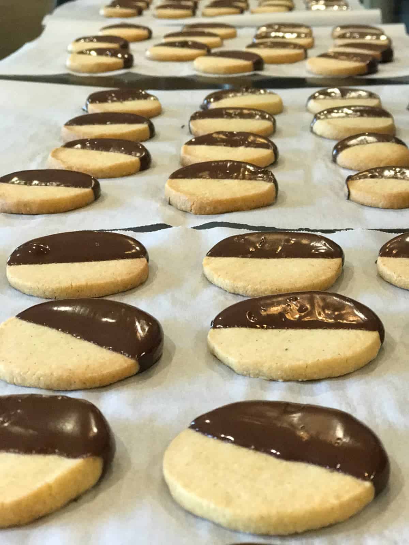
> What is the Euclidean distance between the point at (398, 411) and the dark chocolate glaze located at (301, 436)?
0.045 m
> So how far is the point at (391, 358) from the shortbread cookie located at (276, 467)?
0.083 m
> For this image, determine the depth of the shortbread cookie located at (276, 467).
0.292 m
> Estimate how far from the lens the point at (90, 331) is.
0.350 m
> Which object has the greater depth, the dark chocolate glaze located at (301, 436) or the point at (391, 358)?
The point at (391, 358)
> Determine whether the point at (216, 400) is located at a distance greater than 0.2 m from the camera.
Yes
